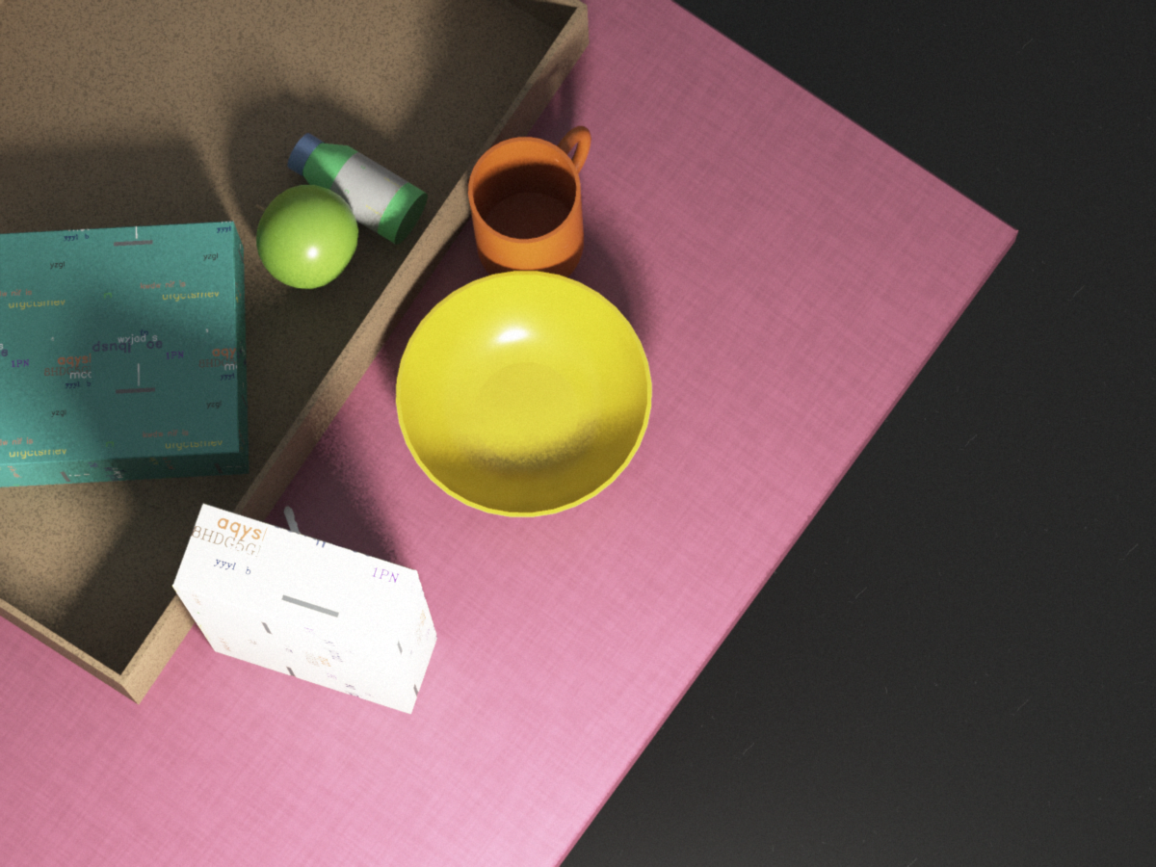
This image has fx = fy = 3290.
How far is point (138, 696) from where the picture was taken?
Answer: 7.7 feet
Compute the depth of the bottle at (361, 186) in camera coordinates.
Answer: 7.9 feet
So how far away from us is the mug at (530, 204) in this picture?
Answer: 8.0 feet
How far is the bowl at (523, 394) to point (205, 430)?
Answer: 0.8 feet
From point (138, 696), how far is the mug at (530, 204)?
Answer: 1.5 feet
How far is the bowl at (523, 394) from me, looking through this camera?
Answer: 7.9 feet
Depth estimate for the box at (307, 608), please.
Answer: 7.1 feet
Tell me the distance between point (115, 328) and the box at (307, 608).
Answer: 1.1 feet
